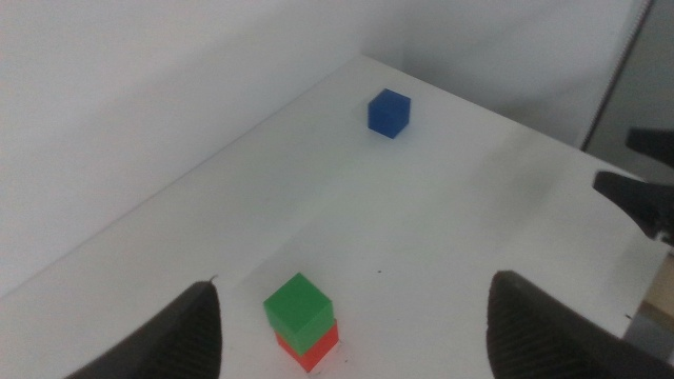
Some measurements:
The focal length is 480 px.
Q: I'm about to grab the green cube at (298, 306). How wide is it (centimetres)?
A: approx. 6.6 centimetres
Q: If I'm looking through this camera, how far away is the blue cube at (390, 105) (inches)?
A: approx. 29.9 inches
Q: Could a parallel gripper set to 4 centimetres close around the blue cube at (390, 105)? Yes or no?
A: no
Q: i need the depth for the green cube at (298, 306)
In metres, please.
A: approx. 0.476 metres
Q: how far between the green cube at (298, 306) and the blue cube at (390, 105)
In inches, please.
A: approx. 15.7 inches
